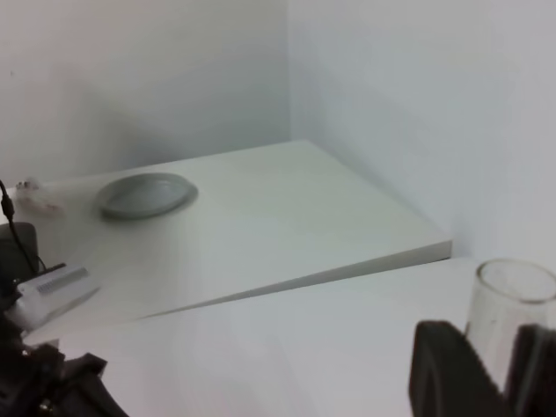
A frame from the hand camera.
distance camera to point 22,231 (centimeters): 97.2
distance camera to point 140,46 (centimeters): 145.0
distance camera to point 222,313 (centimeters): 74.0
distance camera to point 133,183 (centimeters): 123.8
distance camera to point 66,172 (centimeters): 157.6
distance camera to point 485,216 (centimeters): 80.6
